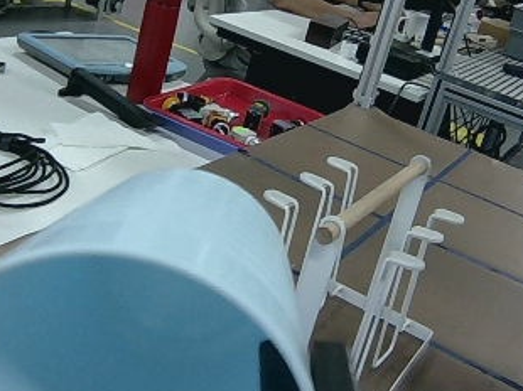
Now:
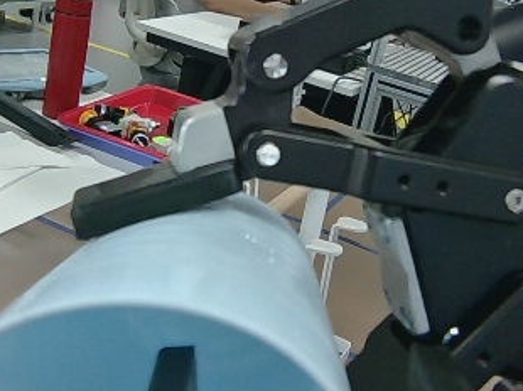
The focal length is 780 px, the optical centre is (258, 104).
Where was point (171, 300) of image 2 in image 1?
moved
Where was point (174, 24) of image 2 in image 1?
[245, 20]
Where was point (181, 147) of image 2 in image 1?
moved
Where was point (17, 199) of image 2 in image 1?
[107, 176]
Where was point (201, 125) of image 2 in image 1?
moved
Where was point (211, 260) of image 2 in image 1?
moved
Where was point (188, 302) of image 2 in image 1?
moved
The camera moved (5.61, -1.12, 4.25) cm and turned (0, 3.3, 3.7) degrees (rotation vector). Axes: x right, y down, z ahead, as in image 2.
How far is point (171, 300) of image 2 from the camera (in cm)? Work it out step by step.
Match in image 1: it moved, so can't triangulate
Depth ≈ 13.3 cm
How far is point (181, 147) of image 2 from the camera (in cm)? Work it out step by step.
Match in image 1: it moved, so can't triangulate
Depth ≈ 16.9 cm
